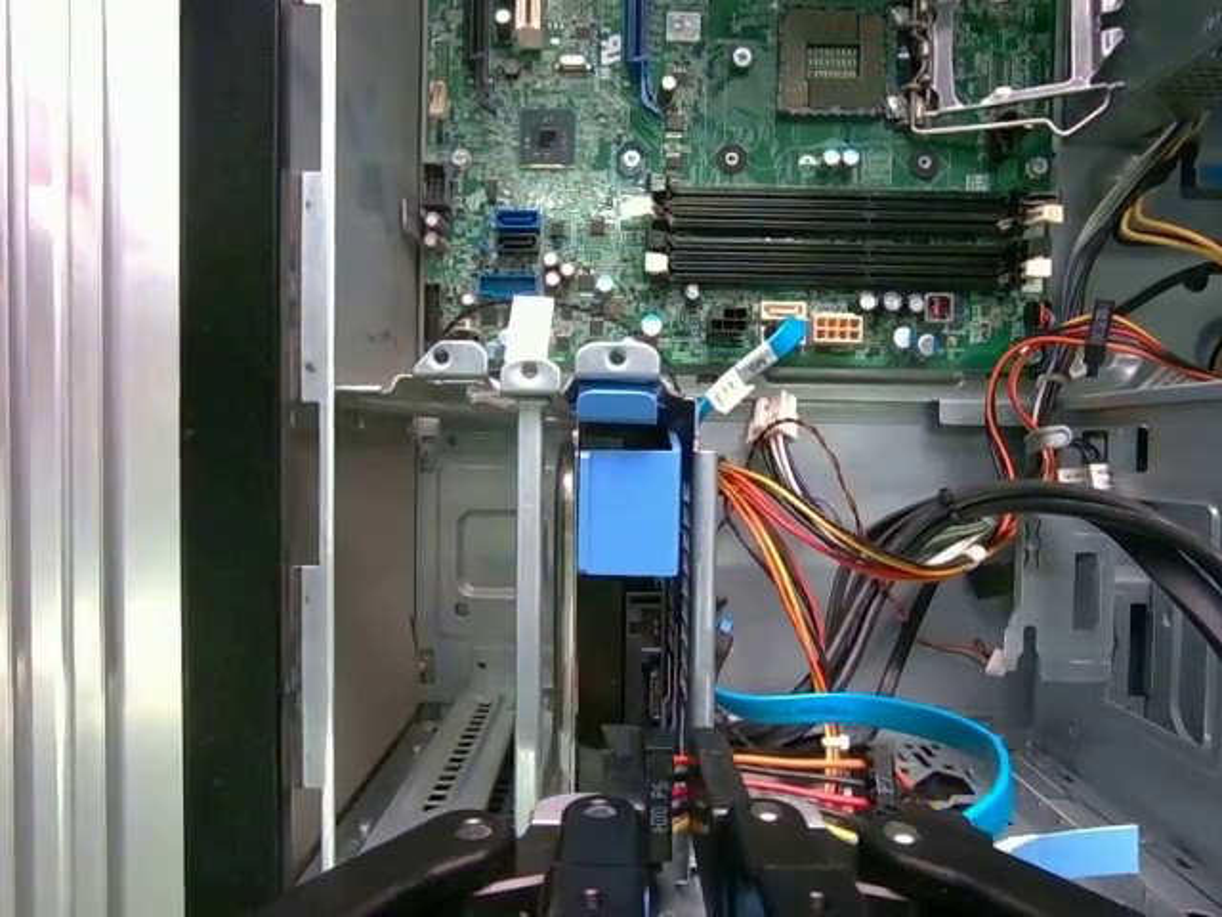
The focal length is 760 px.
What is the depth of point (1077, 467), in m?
0.268
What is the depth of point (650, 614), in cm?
16.3
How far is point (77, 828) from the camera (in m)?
0.324
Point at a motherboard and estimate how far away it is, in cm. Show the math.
Pixel: (701, 172)
Opposite edges: (423, 182), (1051, 186)
Apparent size = sqrt((1051 - 423)^2 + (186 - 182)^2) = 628 px
Actual size ≈ 24.5 cm
Distance = focal length * actual size / apparent size = 760 * 24.5 / 628 = 29.6 cm
